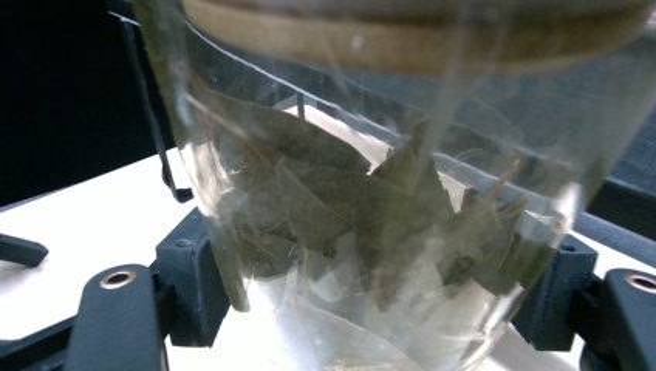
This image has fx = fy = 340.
Q1. How far into the scene is the spot at x=155, y=129, counting from the camera in inches? Round it. Reply in plain English.
A1. I'd say 14 inches.

Q2. How far into the scene is the spot at x=104, y=206, counting from the camera in inches? Round it. Reply in plain English.
A2. I'd say 15 inches.

Q3. How far into the scene is the spot at x=153, y=218, counting from the camera in inches? Round it. Reply in plain English.
A3. I'd say 15 inches.

Q4. How far into the scene is the spot at x=54, y=231, counting from the camera in inches? Round it. Reply in plain English.
A4. I'd say 14 inches.

Q5. How far into the scene is the spot at x=81, y=107, counting from the camera in inches? Round it. Reply in plain English.
A5. I'd say 39 inches.

Q6. How far into the scene is the spot at x=208, y=334, counting from the camera in inches? Round it. Reply in plain English.
A6. I'd say 3 inches.

